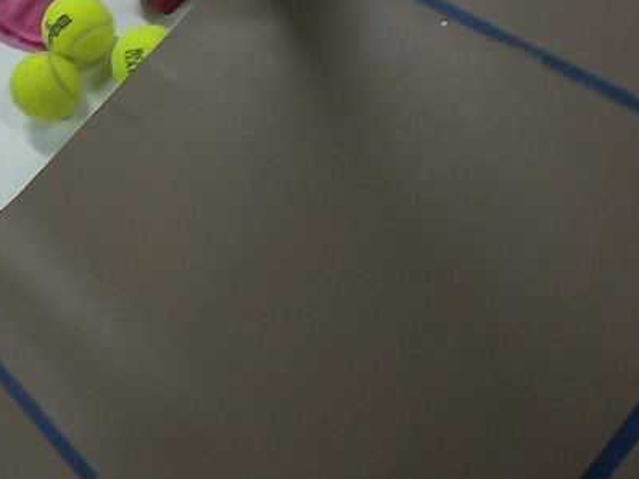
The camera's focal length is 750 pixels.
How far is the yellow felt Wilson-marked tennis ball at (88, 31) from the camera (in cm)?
66.9
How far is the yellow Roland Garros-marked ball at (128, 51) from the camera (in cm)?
66.8
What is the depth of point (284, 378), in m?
0.450
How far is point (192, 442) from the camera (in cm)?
45.1
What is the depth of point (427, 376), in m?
0.426
